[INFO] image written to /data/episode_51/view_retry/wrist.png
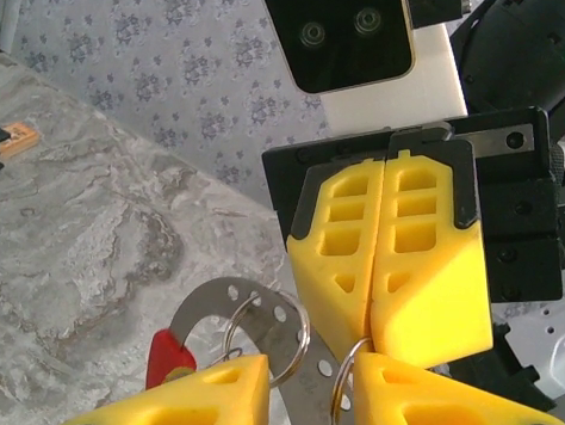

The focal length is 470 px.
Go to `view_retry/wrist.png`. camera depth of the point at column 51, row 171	533 mm
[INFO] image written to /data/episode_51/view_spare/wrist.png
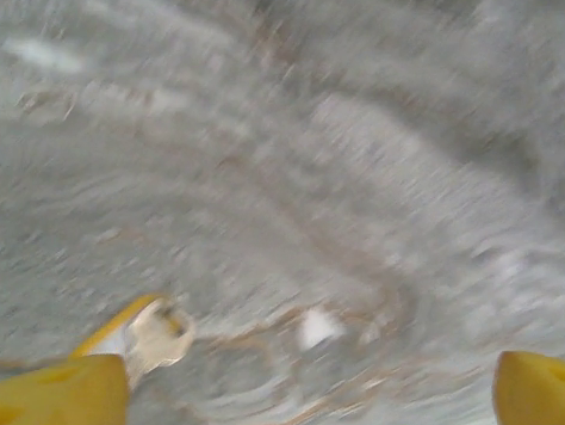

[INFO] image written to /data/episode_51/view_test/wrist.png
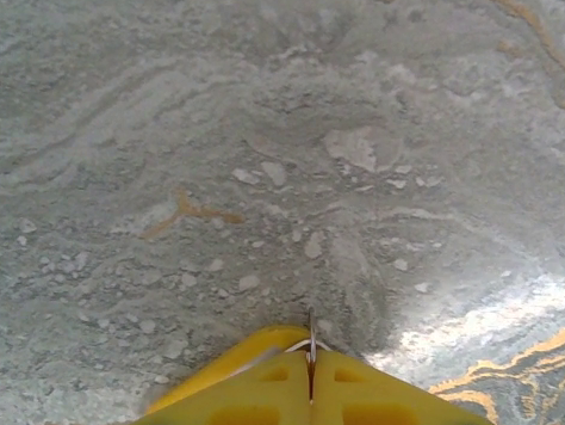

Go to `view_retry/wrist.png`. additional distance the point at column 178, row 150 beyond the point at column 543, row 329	365 mm
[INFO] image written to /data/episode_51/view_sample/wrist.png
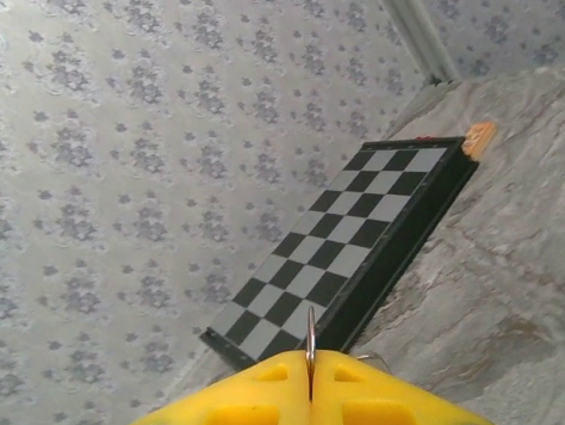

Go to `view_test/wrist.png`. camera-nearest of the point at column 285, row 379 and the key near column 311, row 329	the point at column 285, row 379
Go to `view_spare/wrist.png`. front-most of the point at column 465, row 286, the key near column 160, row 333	the key near column 160, row 333
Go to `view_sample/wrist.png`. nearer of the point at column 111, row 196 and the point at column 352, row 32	the point at column 111, row 196
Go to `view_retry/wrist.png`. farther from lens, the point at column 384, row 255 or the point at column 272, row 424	the point at column 272, row 424
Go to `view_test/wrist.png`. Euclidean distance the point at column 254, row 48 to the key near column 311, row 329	58 mm
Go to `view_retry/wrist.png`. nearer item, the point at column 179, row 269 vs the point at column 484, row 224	the point at column 484, row 224
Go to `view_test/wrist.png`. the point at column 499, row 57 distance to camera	83 mm
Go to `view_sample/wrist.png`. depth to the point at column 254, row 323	527 mm
